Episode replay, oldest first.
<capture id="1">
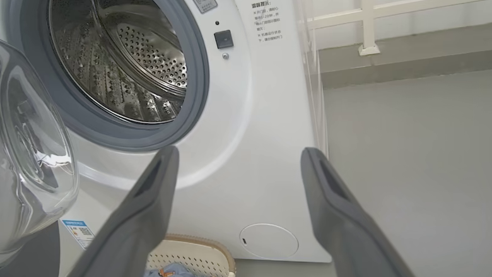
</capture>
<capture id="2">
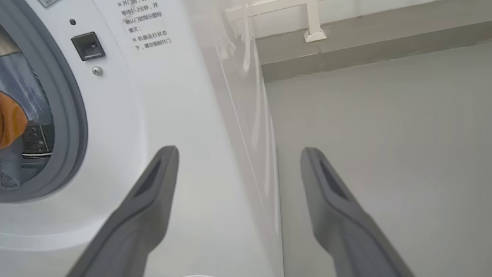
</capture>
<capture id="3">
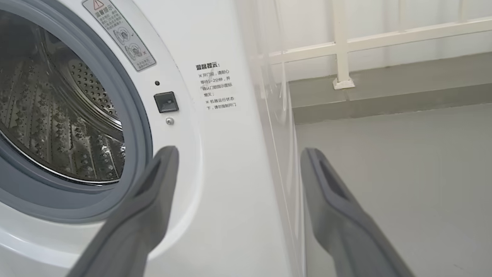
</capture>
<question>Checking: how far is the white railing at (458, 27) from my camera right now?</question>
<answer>90.9 centimetres</answer>
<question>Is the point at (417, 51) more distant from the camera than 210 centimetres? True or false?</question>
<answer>False</answer>
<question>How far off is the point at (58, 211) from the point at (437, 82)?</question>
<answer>107.0 centimetres</answer>
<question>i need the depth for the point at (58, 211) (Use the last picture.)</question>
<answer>42.5 centimetres</answer>
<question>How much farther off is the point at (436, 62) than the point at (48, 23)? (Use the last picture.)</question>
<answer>80.5 centimetres</answer>
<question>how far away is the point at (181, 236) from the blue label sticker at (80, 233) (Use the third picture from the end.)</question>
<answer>30.1 centimetres</answer>
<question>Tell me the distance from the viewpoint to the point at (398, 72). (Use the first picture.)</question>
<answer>104.6 centimetres</answer>
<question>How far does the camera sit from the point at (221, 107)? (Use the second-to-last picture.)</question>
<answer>25.6 centimetres</answer>
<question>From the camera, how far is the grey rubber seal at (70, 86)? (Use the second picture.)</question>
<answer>26.2 centimetres</answer>
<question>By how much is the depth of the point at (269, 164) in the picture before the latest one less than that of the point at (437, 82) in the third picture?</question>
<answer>43.4 centimetres</answer>
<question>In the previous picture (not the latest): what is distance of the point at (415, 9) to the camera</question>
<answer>99.9 centimetres</answer>
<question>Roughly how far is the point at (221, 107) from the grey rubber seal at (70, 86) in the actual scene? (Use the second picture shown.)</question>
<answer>13.8 centimetres</answer>
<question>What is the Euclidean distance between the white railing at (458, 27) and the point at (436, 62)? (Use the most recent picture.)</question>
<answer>18.0 centimetres</answer>
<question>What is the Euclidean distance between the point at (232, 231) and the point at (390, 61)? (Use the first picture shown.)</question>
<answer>80.2 centimetres</answer>
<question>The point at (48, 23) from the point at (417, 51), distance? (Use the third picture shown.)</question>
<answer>113.2 centimetres</answer>
